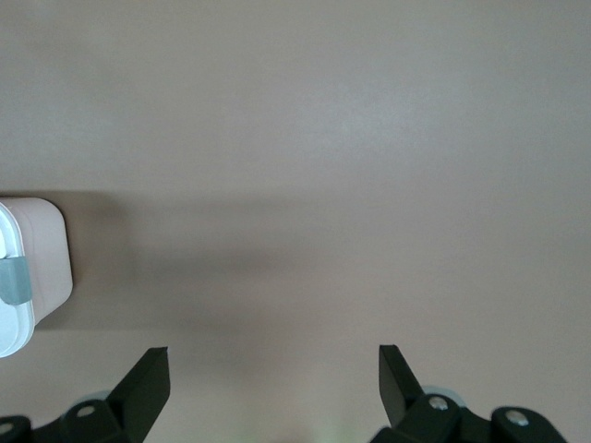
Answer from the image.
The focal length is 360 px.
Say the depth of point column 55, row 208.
611 mm.

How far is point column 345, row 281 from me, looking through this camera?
625 mm.

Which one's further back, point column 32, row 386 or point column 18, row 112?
Point column 32, row 386.

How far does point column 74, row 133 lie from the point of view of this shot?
593 mm.

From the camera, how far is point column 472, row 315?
628 mm.

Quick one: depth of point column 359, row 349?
648 mm.

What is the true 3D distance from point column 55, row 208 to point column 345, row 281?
518 mm.

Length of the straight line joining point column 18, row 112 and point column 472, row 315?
850 mm.

